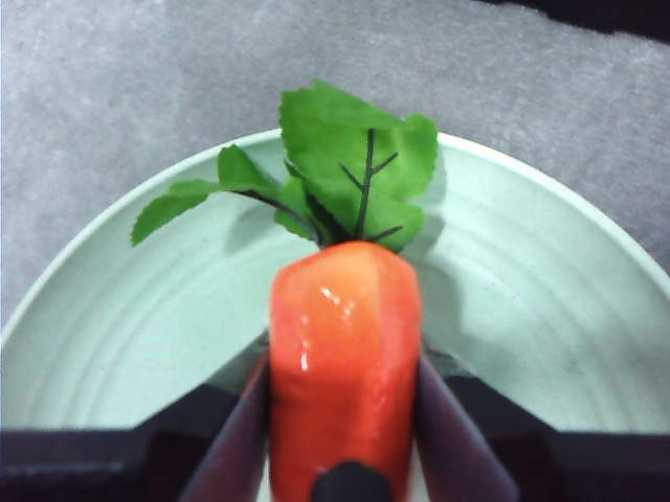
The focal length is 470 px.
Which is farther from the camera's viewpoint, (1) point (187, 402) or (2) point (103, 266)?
(2) point (103, 266)

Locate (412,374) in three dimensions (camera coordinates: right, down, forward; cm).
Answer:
(1.6, 2.8, 10.5)

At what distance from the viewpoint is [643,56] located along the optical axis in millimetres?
158

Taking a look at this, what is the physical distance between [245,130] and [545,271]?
117 millimetres

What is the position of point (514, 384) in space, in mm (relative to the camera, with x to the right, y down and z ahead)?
(47, 37, 131)

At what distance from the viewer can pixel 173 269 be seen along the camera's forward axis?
164 mm

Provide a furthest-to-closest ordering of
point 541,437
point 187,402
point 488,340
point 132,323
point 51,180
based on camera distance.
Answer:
point 51,180
point 132,323
point 488,340
point 187,402
point 541,437

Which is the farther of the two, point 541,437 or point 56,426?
point 56,426

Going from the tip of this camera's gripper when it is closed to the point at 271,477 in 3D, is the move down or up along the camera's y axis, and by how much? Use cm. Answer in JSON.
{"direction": "down", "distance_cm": 2.3}

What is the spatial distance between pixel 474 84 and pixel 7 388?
0.588 feet

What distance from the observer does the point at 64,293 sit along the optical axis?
0.145 meters

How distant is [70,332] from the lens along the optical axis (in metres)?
0.149

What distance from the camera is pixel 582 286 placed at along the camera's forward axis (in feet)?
0.419

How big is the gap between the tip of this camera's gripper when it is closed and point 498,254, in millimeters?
53

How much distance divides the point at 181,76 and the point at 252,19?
38 millimetres

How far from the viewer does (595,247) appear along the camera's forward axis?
12.3 centimetres

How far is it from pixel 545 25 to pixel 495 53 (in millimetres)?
21

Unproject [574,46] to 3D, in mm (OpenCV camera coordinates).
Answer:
(80, -71, 165)

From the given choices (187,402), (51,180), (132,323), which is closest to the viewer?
(187,402)

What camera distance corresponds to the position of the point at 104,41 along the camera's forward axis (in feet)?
0.692

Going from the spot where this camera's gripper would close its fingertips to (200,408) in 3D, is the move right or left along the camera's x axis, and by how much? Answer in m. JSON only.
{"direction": "left", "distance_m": 0.026}

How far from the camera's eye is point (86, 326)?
0.500 ft

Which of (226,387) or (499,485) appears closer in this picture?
(499,485)

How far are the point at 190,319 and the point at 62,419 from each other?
49mm

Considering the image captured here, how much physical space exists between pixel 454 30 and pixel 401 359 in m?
0.133

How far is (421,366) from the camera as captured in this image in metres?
0.109

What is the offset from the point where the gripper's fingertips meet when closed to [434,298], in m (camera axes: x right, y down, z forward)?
(0.028, -0.011, 0.008)
